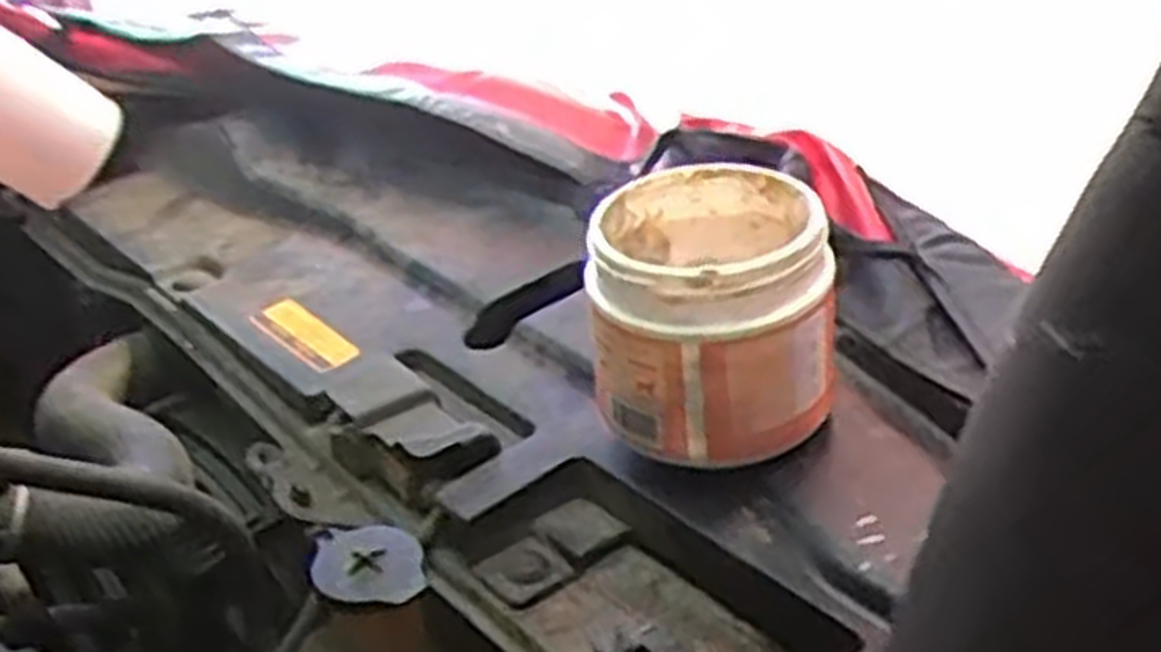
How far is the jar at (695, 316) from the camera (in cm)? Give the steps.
Opposite edges: (714, 162), (712, 470)
Real size ≈ 12.8 cm
Size in pixels = sqrt((714 - 712)^2 + (470 - 162)^2) = 308 px
Focal length ≈ 1230 px
Distance = focal length * real size / size in pixels = 1230 * 12.8 / 308 = 51.1 cm
